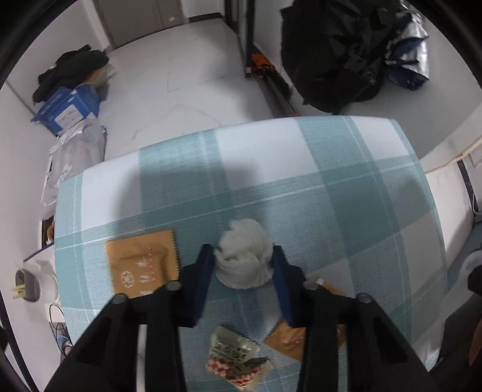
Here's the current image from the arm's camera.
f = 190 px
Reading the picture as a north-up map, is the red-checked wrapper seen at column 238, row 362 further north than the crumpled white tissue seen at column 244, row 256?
no

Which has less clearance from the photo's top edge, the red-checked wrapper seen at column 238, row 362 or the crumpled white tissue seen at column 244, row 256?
the crumpled white tissue

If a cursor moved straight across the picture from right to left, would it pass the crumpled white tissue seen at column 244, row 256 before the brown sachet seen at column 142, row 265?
yes

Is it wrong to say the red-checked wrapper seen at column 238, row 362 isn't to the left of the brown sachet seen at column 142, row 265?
no

